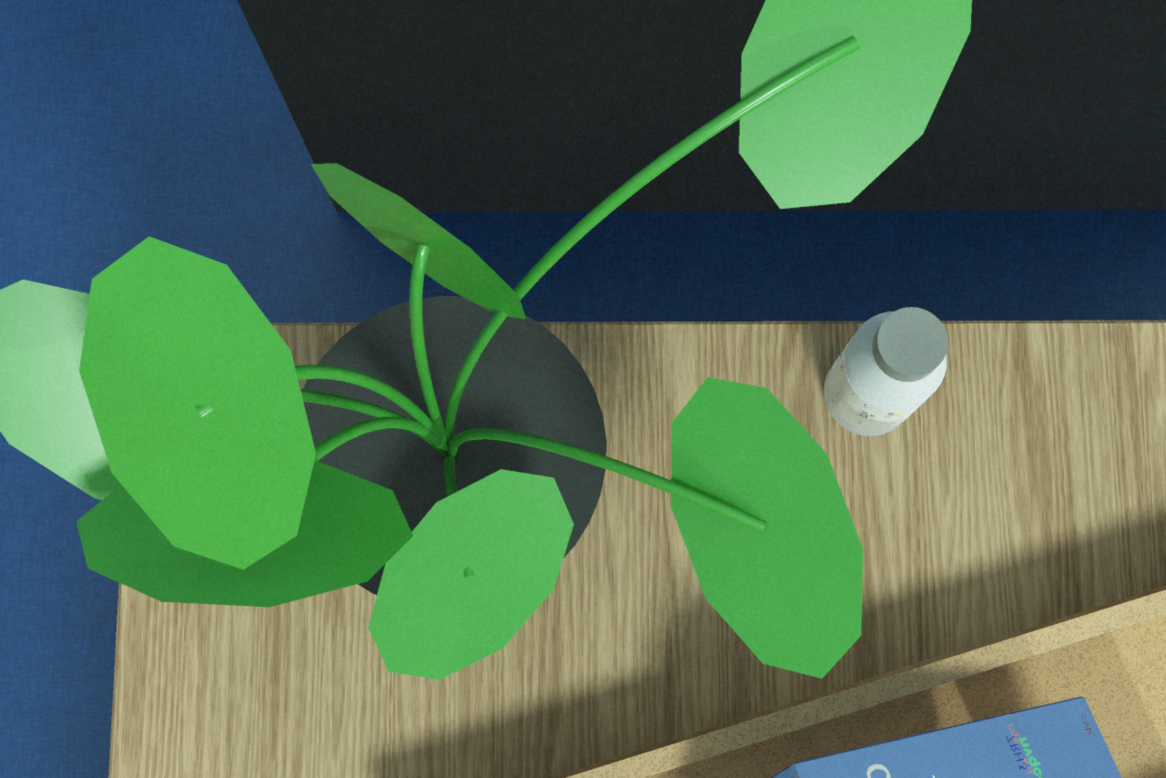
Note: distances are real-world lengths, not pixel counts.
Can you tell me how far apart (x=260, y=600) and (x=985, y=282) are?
1.21 m

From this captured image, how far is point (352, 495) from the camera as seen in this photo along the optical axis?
0.47 metres

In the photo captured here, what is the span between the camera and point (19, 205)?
1553 millimetres

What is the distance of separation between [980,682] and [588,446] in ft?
0.78

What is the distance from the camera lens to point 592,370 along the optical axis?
79.6 centimetres

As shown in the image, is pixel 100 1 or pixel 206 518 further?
pixel 100 1

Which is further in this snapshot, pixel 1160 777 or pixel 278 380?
pixel 1160 777

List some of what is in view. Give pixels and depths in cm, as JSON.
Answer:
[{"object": "bottle", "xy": [886, 371], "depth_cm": 69.4}]

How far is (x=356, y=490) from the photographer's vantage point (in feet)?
1.53

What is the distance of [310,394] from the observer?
533 mm

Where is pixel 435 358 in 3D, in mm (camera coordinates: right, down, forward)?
(-61, -13, 676)

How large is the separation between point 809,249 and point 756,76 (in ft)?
3.65

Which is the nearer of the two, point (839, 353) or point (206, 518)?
point (206, 518)

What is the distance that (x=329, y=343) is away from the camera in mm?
798

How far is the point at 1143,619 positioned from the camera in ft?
2.29

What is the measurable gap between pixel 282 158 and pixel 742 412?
3.745ft

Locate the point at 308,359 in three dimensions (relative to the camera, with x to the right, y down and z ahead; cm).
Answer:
(-13.5, -1.5, 79.7)

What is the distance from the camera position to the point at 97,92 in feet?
5.17
